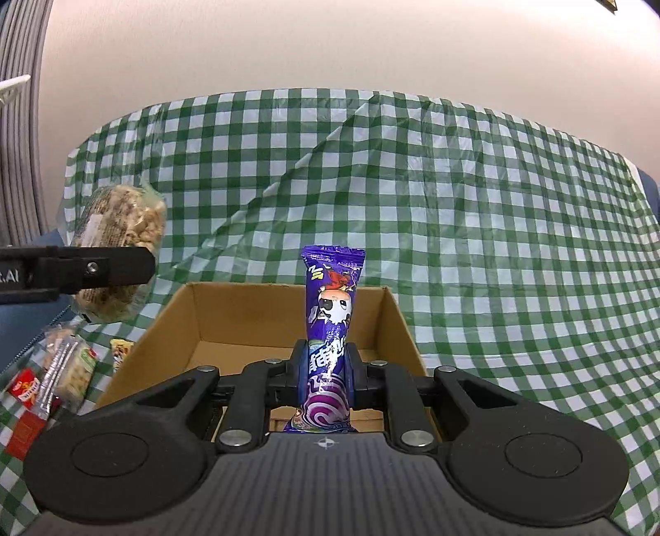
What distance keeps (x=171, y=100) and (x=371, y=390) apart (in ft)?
2.963

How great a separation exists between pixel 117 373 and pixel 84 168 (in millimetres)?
593

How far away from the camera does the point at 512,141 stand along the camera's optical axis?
602mm

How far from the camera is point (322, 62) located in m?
0.662

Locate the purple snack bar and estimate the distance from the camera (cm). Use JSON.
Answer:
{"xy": [330, 313], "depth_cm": 14.7}

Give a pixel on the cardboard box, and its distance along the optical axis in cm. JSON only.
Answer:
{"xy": [165, 326], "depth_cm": 33.7}

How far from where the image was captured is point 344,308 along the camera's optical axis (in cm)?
15.0

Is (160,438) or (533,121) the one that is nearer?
(160,438)

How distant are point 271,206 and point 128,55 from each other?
0.717 metres

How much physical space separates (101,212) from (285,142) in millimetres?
512

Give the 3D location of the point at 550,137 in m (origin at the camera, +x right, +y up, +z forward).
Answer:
(0.615, 0.383, 0.618)

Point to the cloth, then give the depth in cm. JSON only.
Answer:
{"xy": [474, 248], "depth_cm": 56.9}

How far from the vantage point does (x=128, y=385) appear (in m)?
0.245

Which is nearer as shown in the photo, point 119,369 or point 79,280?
point 79,280

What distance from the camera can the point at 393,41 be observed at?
0.638 meters

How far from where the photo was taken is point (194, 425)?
65mm

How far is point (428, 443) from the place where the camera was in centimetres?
5.4

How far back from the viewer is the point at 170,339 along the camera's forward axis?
347 mm

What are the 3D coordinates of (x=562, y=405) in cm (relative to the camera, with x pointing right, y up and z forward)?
(37.1, -20.4, 34.9)

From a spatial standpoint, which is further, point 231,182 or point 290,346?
point 231,182
